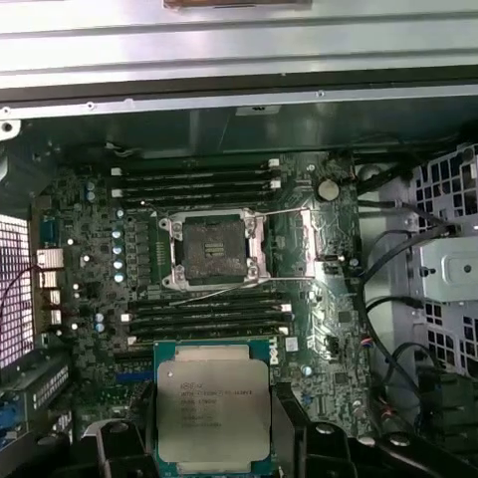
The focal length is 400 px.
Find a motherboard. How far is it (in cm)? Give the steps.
Location: (221, 249)
Edge pixels: (42, 289), (352, 293)
Apparent span = sqrt((352 - 42)^2 + (293 - 289)^2) = 310 px
Actual span ≈ 29.2 cm
Depth = focal length * actual span / apparent span = 400 * 29.2 / 310 = 37.7 cm
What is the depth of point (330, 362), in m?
0.378
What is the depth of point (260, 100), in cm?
23.5
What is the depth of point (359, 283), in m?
0.369
